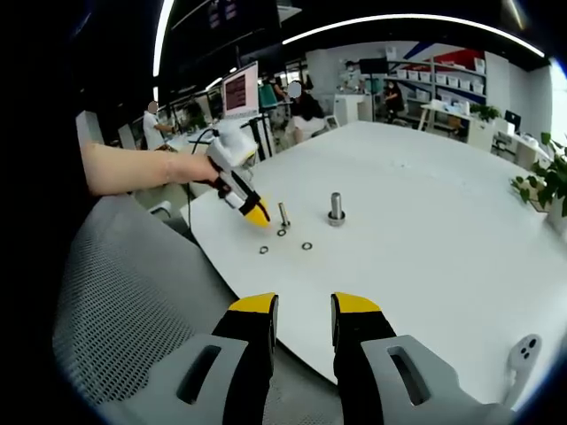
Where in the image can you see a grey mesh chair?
[124,292]

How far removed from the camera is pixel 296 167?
0.636 metres

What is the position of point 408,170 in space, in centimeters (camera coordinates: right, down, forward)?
(36.7, -13.6, 51.9)

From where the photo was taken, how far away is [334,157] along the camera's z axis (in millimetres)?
667

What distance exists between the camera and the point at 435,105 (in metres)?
2.074

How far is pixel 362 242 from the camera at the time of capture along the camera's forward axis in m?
0.334

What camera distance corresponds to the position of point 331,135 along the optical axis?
0.910m

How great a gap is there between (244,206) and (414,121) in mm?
5223

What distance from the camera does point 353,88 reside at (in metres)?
4.144

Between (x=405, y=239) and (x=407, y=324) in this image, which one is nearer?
(x=407, y=324)

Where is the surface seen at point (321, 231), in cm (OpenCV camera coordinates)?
(5.2, 3.9, 37.6)

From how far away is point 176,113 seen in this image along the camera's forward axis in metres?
3.567

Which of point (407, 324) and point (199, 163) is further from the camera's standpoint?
point (199, 163)

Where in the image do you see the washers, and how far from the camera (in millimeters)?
(263,250), 361 millimeters

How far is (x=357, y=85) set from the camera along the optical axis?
401.2 cm

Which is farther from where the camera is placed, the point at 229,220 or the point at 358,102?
the point at 358,102

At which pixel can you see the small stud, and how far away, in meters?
(283, 215), 0.395 meters

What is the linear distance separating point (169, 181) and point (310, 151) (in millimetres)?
575

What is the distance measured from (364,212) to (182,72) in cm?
542.1

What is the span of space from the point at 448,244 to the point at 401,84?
5.717m
